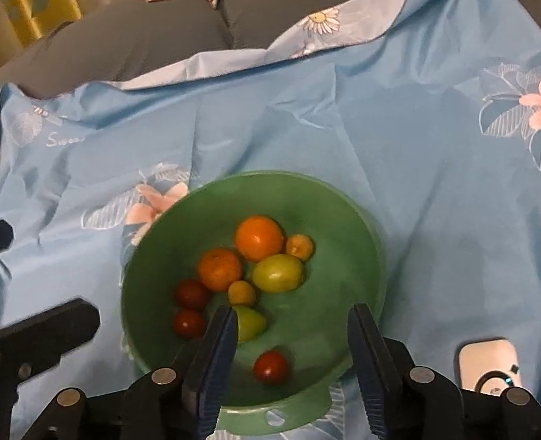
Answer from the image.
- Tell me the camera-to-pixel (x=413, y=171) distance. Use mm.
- Around 371 millimeters.
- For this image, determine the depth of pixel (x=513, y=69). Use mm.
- Around 392 millimeters.
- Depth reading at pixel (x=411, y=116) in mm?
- Around 440 millimeters.
